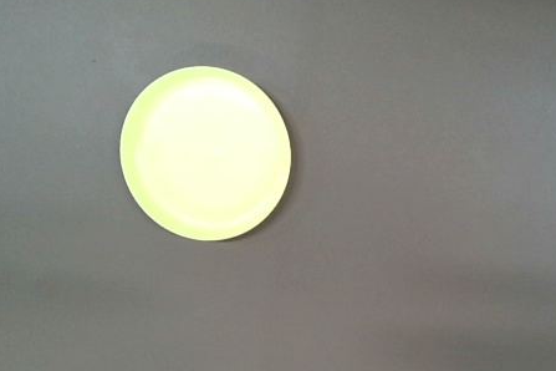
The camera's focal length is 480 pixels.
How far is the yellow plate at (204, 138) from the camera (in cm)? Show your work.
Physical size ≈ 18.6 cm
Edges: (205, 66), (205, 239)
Apparent size = 239 − 66 = 173 px
Distance from the camera = focal length × physical size ÷ apparent size = 480 × 18.6 ÷ 173 = 51.6 cm
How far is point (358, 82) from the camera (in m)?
0.52
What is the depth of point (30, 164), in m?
0.54
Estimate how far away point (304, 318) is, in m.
0.57
